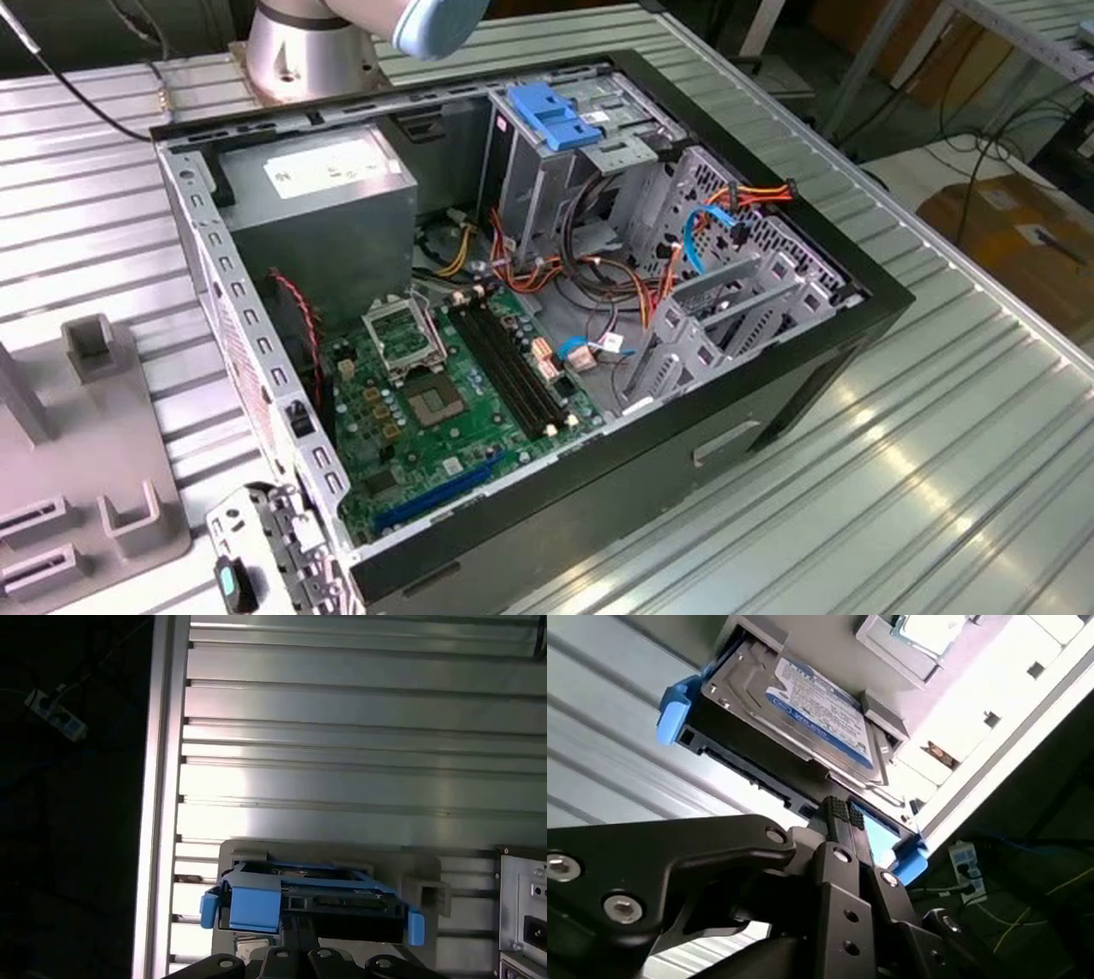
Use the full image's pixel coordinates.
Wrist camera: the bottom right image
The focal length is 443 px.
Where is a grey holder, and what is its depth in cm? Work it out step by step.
Pixel: (884, 642)
Opposite edges: (860, 624), (929, 674)
Apparent span = sqrt((929 - 860)^2 + (674 - 624)^2) = 85 px
Actual span ≈ 5.3 cm
Distance = focal length * actual span / apparent span = 443 * 5.3 / 85 = 27.6 cm
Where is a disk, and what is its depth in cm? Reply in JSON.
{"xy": [811, 698], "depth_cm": 22.6}
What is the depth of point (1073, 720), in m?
1.067
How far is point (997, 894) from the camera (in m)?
1.400
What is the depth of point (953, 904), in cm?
143.4
